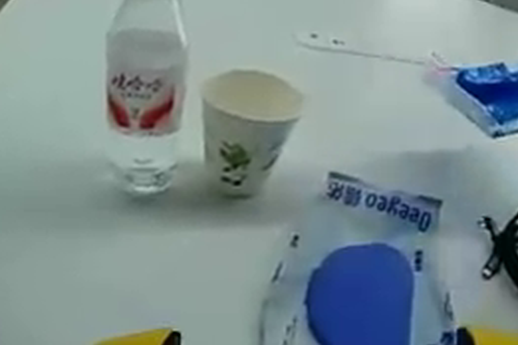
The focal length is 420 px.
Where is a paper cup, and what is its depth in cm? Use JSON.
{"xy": [257, 104], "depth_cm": 30.6}
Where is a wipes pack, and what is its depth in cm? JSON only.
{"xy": [358, 314], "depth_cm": 25.5}
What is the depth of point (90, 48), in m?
0.43
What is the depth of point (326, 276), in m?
0.27
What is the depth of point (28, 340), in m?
0.18
